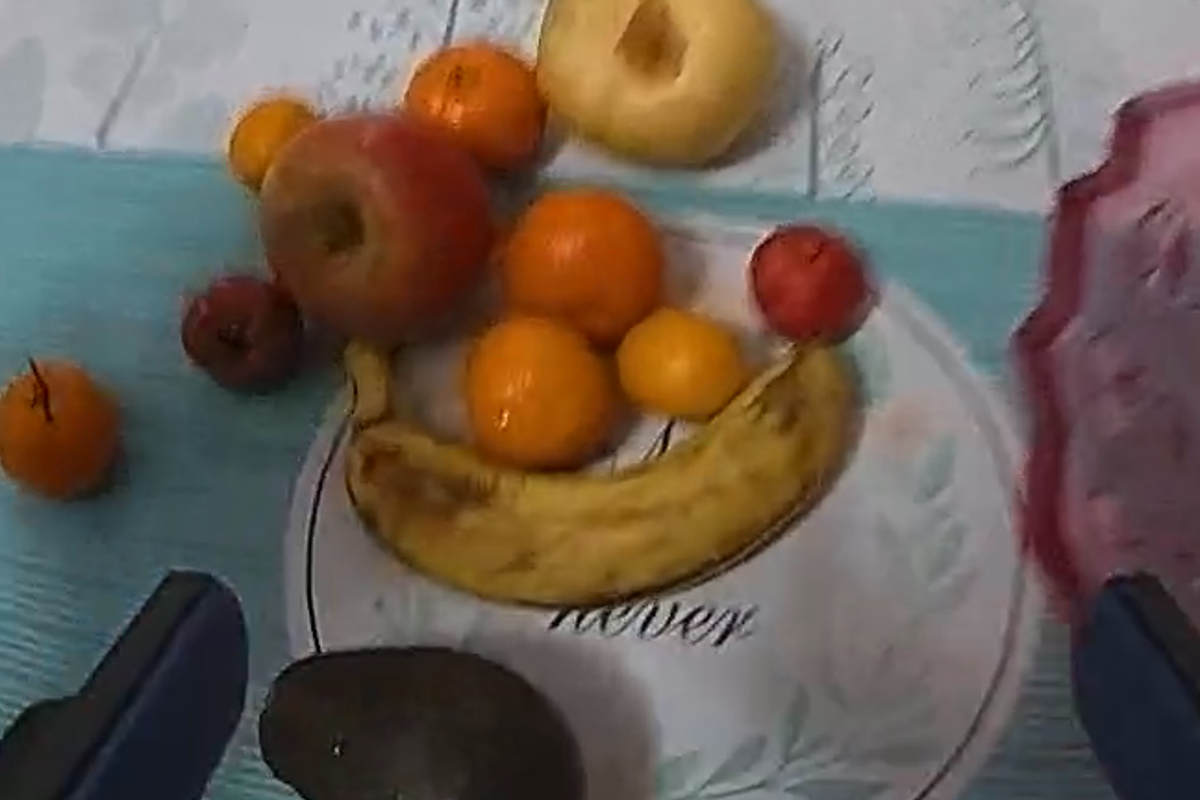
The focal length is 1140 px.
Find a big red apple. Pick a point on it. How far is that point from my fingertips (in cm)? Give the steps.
Where the fingertips would meet: at (668, 581), depth: about 12.9 cm
Big red apple: at (375, 225), depth: about 28.7 cm
Forward = object depth - fingertip depth = 28.7 - 12.9 = 15.8 cm
Right of the fingertips: about -7.5 cm
Down from the fingertips: about -4.8 cm
Total distance = sqrt(forward^2 + right^2 + down^2) = sqrt(15.8^2 + (-7.5)^2 + (-4.8)^2) = 18.1 cm
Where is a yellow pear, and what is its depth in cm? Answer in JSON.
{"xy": [658, 58], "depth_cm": 33.2}
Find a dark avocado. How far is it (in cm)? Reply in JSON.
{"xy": [421, 771], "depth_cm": 21.6}
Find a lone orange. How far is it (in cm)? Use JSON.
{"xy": [56, 428], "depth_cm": 28.6}
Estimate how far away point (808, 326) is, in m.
0.310
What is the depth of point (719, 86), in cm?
32.6
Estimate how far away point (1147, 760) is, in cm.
9.7
